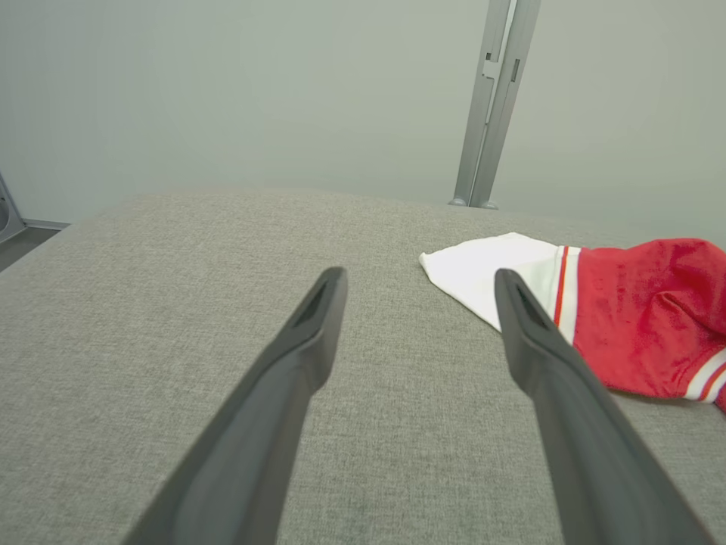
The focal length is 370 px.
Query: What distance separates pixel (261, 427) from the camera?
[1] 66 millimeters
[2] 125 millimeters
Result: 1
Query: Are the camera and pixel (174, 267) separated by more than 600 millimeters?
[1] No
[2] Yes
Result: 1
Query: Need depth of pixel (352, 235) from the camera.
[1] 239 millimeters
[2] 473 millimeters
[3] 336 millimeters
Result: 3
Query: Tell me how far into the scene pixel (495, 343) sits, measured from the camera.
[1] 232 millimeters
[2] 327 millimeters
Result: 1
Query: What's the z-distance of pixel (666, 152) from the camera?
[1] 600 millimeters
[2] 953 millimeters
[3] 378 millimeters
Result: 1
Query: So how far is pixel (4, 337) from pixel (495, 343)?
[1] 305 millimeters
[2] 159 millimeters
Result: 1
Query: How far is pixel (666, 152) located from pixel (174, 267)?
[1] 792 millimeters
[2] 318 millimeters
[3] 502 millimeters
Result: 1
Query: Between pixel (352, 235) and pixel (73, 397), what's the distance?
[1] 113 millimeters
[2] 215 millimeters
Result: 2
